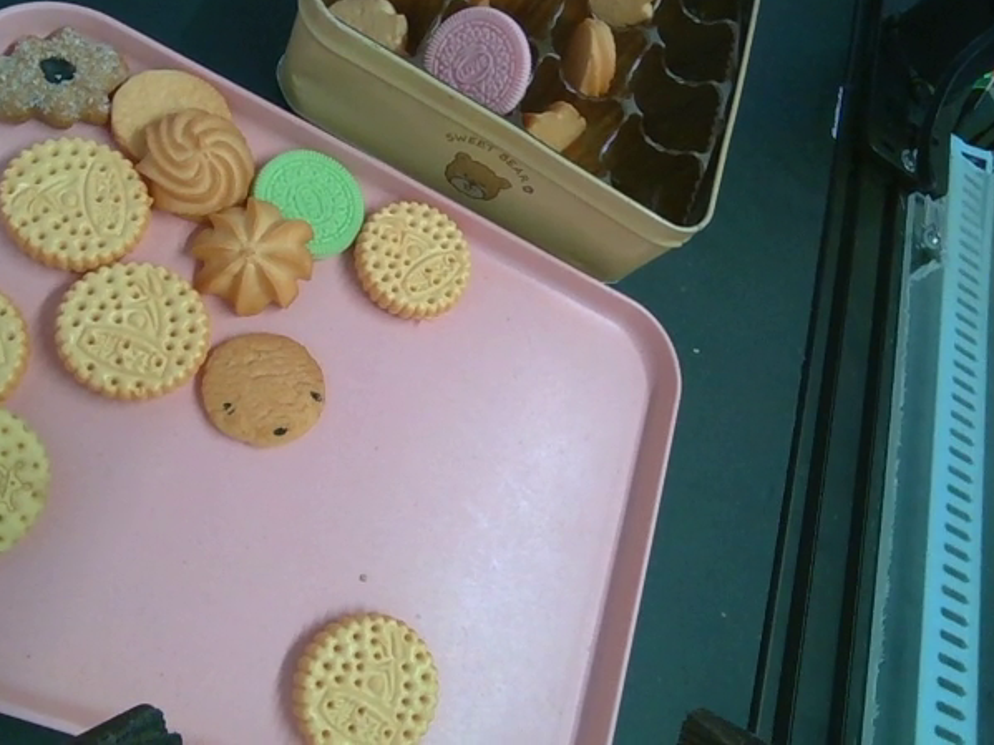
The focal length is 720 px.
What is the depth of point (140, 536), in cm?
23.1
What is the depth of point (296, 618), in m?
0.24
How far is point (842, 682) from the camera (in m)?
0.32
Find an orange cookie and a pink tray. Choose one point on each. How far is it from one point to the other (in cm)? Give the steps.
Orange cookie: at (156, 93), depth ~ 26.5 cm
Pink tray: at (455, 511), depth ~ 27.4 cm
Offset in the image plane ~ 19.1 cm
Depth offset = 27.4 - 26.5 = 0.9 cm
Straight-line distance = sqrt(offset in the image plane**2 + depth offset**2) = sqrt(19.1**2 + 0.9**2) = 19.1 cm
